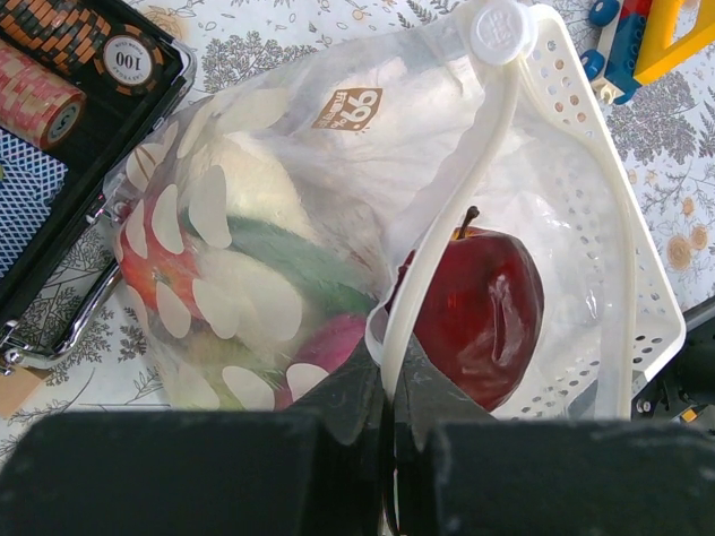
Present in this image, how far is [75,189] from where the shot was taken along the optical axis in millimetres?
272

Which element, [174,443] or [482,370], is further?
[482,370]

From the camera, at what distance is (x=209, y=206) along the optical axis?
194mm

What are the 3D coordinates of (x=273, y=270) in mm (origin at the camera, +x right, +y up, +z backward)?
(-32, -1, -191)

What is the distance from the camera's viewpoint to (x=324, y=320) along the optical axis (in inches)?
7.45

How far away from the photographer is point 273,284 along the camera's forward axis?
19.2 centimetres

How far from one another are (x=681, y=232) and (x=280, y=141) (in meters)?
0.50

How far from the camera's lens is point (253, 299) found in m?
0.20

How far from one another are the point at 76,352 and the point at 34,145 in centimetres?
12.1

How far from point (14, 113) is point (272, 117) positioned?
0.530ft

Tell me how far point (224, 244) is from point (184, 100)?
0.18m

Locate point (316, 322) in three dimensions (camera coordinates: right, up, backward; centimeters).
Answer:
(-1.6, -2.1, -19.0)

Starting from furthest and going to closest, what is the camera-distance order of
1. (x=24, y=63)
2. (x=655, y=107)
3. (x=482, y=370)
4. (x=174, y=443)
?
(x=655, y=107)
(x=24, y=63)
(x=482, y=370)
(x=174, y=443)

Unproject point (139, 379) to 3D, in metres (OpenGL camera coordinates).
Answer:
(-0.136, -0.070, -0.316)

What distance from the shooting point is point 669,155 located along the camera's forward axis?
0.51 metres

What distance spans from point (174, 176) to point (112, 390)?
168 mm

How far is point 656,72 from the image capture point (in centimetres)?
41.1

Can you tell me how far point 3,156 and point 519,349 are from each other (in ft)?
0.92

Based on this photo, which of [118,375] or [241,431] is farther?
[118,375]

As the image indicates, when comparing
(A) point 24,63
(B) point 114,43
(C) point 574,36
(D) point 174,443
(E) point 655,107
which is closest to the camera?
(D) point 174,443

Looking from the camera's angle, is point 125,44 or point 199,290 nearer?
point 199,290

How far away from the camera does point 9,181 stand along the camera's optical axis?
27.4cm

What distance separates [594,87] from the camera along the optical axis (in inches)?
17.87
